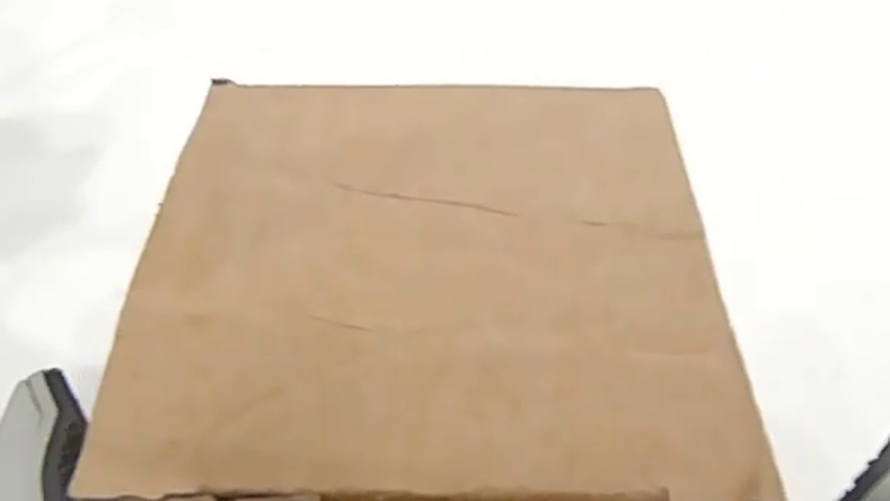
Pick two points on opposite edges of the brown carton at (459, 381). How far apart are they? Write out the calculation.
Real size ≈ 7.9 cm
Edge pixels: (106, 375), (749, 386)
Size in the image = √((749 - 106)² + (386 - 375)²) = 643 px
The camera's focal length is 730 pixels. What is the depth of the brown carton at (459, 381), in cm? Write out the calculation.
Distance from the camera = focal length × real size / size in the image = 730 × 7.9 / 643 = 9.0 cm
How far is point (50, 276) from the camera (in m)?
0.215
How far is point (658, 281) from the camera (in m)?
0.096
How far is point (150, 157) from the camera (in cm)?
24.5
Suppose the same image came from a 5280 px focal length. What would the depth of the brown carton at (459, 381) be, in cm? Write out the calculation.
Distance from the camera = focal length × real size / size in the image = 5280 × 7.9 / 643 = 64.9 cm
